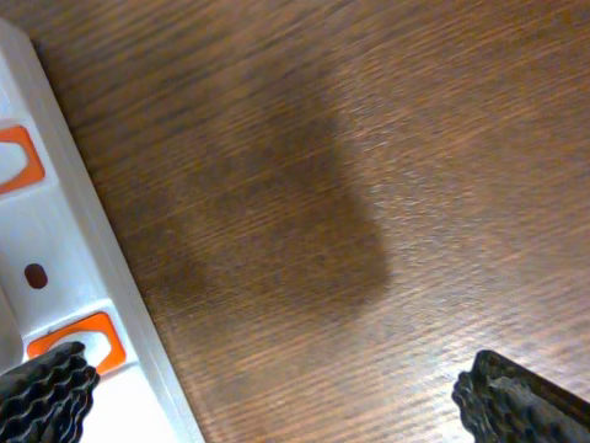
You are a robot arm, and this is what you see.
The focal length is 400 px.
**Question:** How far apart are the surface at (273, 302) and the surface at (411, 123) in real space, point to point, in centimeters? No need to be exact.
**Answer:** 7 cm

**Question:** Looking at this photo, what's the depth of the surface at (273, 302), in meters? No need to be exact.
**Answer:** 0.13 m

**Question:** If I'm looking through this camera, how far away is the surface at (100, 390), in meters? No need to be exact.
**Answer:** 0.11 m

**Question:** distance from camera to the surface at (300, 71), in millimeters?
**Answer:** 122 mm

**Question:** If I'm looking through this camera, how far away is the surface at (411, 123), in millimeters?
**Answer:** 123 mm

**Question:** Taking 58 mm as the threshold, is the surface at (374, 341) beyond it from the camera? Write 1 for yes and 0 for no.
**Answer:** 1

